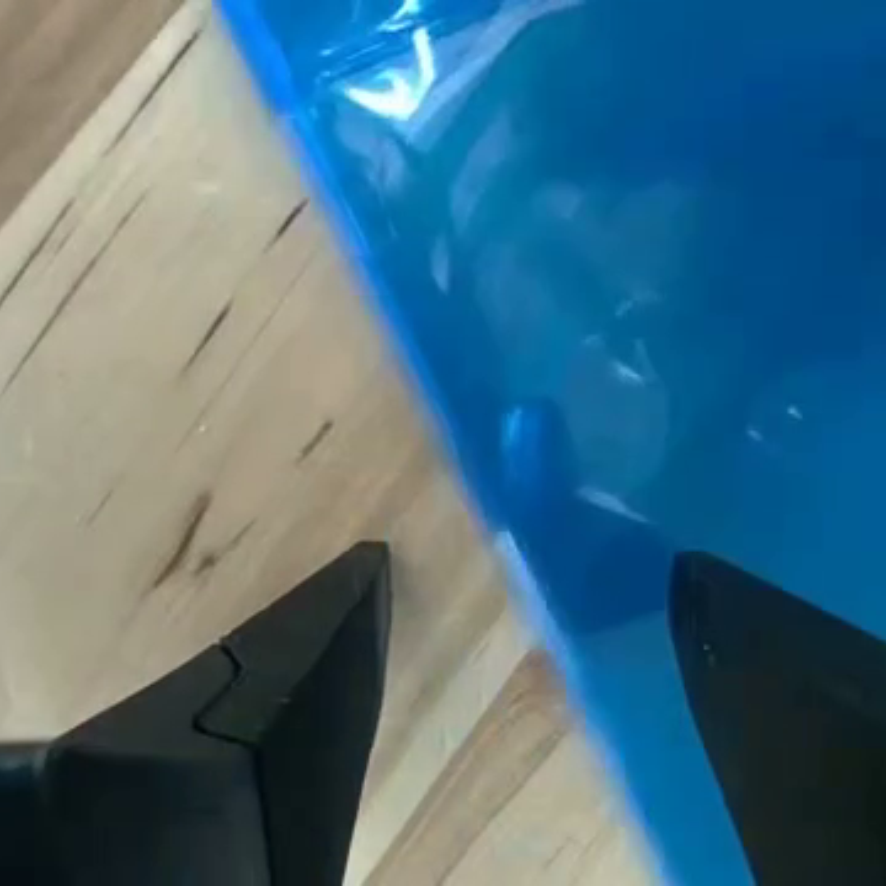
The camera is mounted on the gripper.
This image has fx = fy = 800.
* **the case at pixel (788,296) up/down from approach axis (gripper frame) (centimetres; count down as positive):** -3.6
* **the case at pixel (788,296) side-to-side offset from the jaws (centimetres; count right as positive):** 3.9
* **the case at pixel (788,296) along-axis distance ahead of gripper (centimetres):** 2.8
